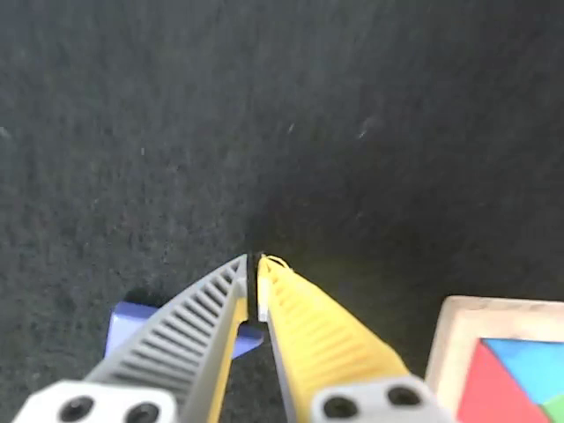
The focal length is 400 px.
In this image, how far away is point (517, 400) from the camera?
14.0 cm

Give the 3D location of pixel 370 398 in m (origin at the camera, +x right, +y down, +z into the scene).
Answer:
(0.016, 0.034, 0.073)

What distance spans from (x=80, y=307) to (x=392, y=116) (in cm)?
11.5

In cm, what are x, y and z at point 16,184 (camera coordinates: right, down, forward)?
(-7.9, -0.8, 11.9)

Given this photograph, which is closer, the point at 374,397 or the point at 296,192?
the point at 374,397

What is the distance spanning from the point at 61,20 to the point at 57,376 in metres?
0.114

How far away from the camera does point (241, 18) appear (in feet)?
0.354

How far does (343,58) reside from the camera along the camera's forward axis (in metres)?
0.112

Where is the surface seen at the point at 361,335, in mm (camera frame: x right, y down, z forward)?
(19, 29, 93)

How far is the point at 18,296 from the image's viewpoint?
0.129 metres

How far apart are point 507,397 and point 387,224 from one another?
0.078 meters

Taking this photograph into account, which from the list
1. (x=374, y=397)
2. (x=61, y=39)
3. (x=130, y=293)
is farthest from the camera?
(x=130, y=293)

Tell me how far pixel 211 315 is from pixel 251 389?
2.19 inches

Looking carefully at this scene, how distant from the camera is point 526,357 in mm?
135

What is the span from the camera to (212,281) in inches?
4.39

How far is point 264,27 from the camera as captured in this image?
0.109 m

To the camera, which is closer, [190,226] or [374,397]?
[374,397]

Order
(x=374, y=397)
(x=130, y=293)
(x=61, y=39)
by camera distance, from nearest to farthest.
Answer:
1. (x=374, y=397)
2. (x=61, y=39)
3. (x=130, y=293)

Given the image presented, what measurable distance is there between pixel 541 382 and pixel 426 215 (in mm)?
74

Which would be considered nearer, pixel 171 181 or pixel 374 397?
pixel 374 397

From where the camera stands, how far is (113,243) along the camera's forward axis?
12.5 centimetres

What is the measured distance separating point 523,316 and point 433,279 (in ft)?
0.110

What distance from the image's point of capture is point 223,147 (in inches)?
4.61
